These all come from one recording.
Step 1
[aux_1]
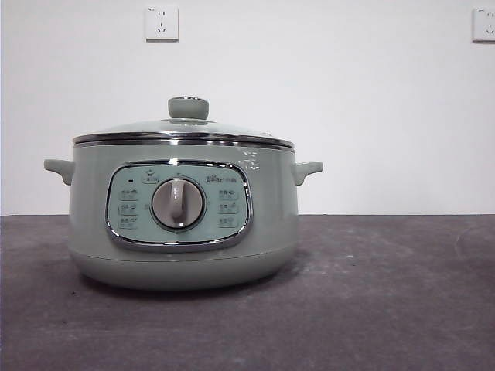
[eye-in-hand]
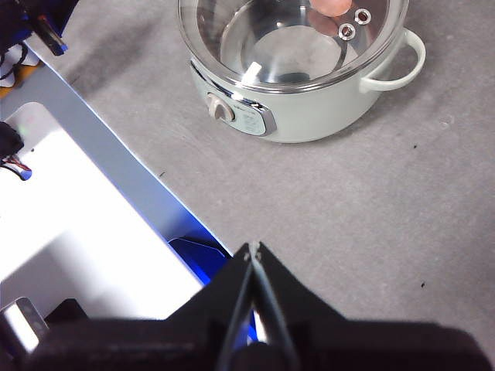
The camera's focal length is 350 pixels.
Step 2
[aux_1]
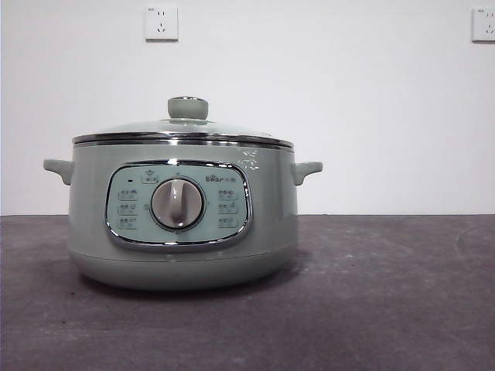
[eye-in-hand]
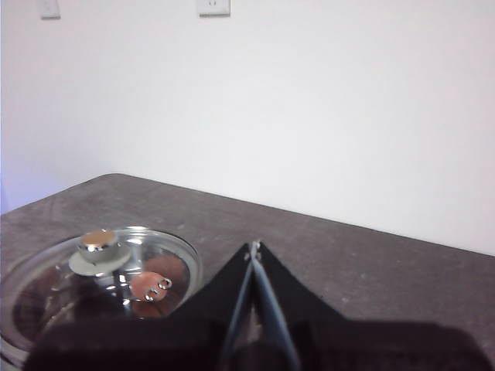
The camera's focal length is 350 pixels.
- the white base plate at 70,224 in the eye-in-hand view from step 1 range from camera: 471 millimetres
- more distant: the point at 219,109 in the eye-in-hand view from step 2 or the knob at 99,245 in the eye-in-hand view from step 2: the point at 219,109 in the eye-in-hand view from step 2
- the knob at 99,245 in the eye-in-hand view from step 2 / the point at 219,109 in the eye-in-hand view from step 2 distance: 555 millimetres
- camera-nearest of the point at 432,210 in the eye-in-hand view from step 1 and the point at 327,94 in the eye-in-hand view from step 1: the point at 327,94 in the eye-in-hand view from step 1
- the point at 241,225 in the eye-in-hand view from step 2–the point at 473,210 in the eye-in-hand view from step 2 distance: 492 millimetres
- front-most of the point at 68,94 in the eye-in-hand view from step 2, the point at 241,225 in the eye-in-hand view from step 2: the point at 241,225 in the eye-in-hand view from step 2
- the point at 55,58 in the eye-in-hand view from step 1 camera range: 557 millimetres
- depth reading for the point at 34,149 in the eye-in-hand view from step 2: 1260 millimetres
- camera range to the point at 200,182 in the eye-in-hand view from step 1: 462 millimetres
